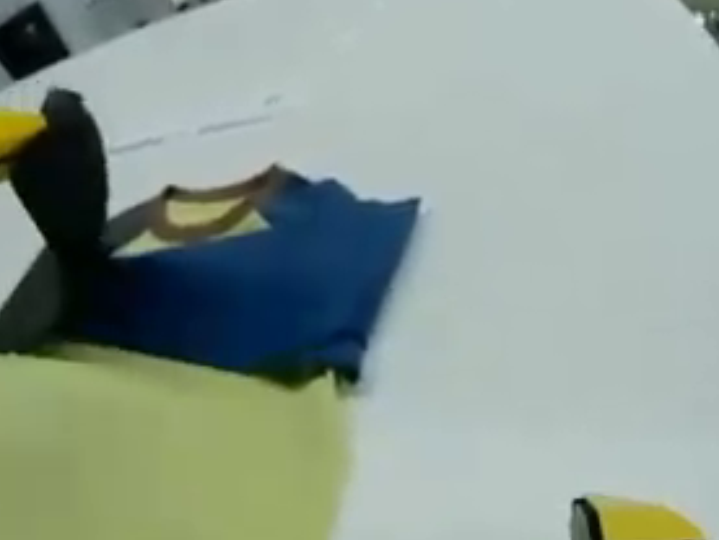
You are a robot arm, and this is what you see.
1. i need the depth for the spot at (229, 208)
44.5 cm.
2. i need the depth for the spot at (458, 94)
47.8 cm.
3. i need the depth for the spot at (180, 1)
301.6 cm.
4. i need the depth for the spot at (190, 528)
25.2 cm.
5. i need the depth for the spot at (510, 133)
41.4 cm.
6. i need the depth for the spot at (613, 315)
27.4 cm.
